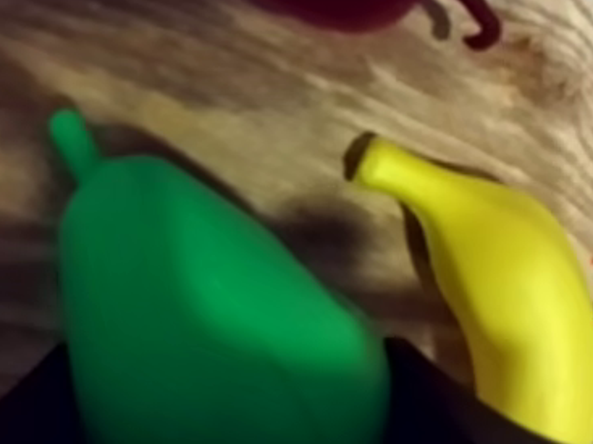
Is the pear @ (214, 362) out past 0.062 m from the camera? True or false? true
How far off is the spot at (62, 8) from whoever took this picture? approx. 0.128 m
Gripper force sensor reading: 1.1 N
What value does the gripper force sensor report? 1.1 N.
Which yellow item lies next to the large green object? A banana.
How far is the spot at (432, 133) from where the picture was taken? approx. 0.153 m
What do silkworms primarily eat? Silkworms primarily eat mulberry leaves.
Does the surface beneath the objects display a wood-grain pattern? Yes, the surface displays a wood-grain pattern.
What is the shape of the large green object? It is rounded and broad at one end and tapers towards a short stem, like a pear.
